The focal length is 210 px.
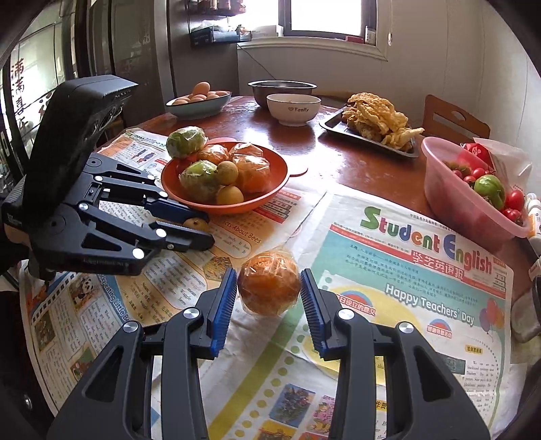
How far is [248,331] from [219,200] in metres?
0.118

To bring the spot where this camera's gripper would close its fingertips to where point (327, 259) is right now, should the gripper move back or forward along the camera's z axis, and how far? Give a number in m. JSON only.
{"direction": "forward", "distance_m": 0.035}

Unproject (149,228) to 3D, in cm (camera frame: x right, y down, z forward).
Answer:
(-8.7, 0.4, 13.4)

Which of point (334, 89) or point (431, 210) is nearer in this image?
point (431, 210)

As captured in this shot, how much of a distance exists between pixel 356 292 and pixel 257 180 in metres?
0.134

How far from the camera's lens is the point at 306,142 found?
0.339 m

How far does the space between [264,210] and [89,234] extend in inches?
6.21

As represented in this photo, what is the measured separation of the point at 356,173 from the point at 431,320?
211mm

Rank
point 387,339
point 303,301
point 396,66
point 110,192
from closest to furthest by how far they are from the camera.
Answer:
point 387,339, point 303,301, point 110,192, point 396,66

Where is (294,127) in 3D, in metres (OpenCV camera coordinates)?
(0.054, -0.198, 0.396)

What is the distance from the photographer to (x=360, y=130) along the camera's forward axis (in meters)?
0.363

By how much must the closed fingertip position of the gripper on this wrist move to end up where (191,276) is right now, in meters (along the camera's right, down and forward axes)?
(-0.062, 0.006, 0.025)

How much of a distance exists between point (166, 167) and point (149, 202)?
0.299ft

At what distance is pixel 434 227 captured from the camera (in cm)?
16.9

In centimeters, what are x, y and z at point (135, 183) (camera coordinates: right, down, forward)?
(-11.6, -3.4, 15.3)

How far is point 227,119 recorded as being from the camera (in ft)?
1.473

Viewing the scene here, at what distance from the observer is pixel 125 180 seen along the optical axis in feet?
0.481

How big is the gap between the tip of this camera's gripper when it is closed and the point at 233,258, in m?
0.049

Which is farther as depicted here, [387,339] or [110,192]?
[110,192]

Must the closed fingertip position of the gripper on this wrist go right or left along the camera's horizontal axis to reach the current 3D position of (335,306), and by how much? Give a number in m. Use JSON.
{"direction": "right", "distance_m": 0.030}

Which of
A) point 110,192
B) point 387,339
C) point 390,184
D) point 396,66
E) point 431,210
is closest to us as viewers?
point 387,339

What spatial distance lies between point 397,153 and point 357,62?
973 mm

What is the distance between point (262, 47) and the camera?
948 mm

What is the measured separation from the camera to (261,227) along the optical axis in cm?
19.1

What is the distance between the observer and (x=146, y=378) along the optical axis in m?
0.052

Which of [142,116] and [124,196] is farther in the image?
[142,116]

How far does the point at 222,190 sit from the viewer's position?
19.0 cm
